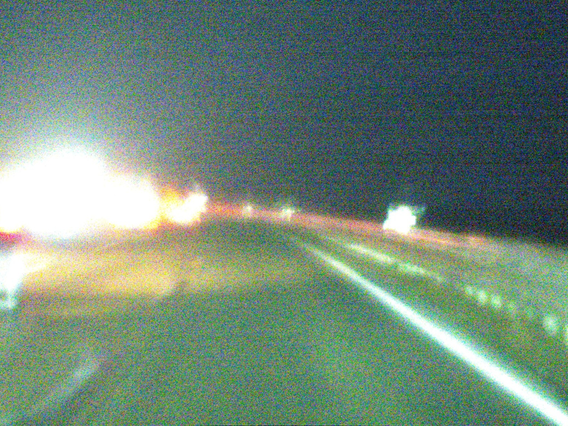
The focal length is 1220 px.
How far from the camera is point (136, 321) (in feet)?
52.0

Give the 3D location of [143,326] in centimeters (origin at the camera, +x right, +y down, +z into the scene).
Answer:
(-176, 141, 1529)

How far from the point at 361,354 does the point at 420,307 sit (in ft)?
18.2

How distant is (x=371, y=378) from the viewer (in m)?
10.8

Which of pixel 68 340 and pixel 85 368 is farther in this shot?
pixel 68 340

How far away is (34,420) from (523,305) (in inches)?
330

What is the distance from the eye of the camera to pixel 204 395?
971 centimetres

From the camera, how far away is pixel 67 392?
9.62m

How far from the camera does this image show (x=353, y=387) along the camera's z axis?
33.7ft

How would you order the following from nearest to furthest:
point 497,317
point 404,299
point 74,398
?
1. point 74,398
2. point 497,317
3. point 404,299

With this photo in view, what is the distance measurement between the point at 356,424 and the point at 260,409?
88 cm

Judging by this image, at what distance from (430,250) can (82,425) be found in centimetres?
1801

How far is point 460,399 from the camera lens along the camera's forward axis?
9.70m

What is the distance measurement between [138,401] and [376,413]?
1857mm

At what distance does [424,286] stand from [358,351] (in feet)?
27.8

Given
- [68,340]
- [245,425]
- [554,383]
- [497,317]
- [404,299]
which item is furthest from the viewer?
[404,299]

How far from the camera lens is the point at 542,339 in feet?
42.1

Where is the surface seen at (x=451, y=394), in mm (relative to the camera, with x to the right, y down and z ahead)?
(1332, 1443, 9723)

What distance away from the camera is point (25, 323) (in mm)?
14834

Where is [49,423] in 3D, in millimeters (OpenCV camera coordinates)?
(-1588, 1418, 8241)

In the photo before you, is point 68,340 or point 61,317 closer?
point 68,340

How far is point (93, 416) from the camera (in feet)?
28.8

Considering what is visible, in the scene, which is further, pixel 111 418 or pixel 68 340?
pixel 68 340
